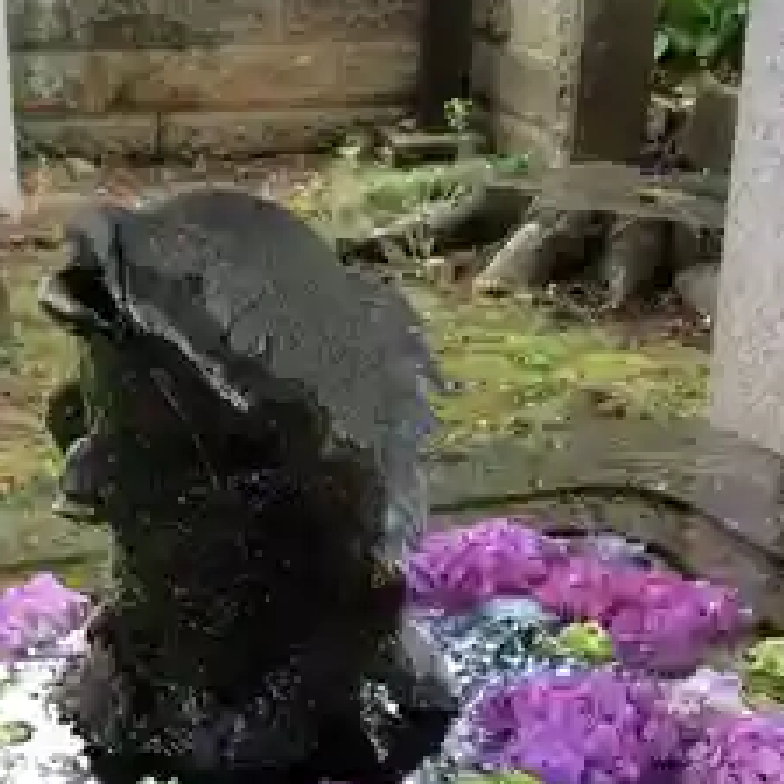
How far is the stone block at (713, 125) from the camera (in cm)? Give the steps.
Endpoints: (717, 79), (699, 171)
Physical size ≈ 34.4 cm
Size in pixels = sqrt((717 - 699)^2 + (171 - 79)^2) = 94 px
Focal length ≈ 1710 px
Depth = focal length * physical size / size in pixels = 1710 * 34.4 / 94 = 625.8 cm
